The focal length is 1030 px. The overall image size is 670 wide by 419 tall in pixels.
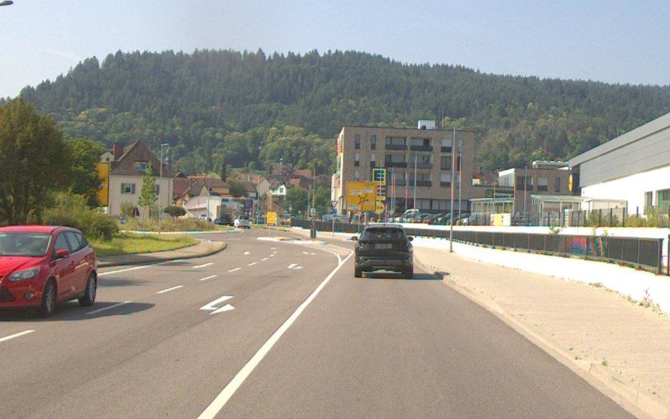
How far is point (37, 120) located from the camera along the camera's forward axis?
41980 millimetres

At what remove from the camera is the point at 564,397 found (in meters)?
9.62

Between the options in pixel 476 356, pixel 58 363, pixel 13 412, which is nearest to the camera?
pixel 13 412

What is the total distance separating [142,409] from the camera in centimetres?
888

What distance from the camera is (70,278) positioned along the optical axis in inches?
735

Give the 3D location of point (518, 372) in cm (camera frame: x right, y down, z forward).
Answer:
(205, 174, 1135)

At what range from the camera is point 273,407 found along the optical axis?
9026mm

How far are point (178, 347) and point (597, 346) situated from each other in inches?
221

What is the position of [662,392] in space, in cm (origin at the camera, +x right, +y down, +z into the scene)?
(300, 160, 922)

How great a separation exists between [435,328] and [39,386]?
312 inches

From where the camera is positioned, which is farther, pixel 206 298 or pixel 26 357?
pixel 206 298

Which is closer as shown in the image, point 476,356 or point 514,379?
point 514,379

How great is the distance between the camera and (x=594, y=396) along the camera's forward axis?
9708 millimetres

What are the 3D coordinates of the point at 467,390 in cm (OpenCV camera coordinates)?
(131, 170, 1003)

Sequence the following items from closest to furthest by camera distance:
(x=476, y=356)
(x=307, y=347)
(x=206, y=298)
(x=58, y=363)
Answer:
(x=58, y=363) → (x=476, y=356) → (x=307, y=347) → (x=206, y=298)

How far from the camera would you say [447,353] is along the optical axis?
517 inches

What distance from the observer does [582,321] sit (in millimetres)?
17457

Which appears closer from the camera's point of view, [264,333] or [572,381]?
[572,381]

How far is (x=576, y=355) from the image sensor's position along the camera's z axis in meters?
12.7

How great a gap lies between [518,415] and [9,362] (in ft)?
20.5

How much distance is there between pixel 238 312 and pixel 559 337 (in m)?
6.75

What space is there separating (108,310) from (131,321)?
2.28 m

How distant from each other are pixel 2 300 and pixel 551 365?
32.1ft
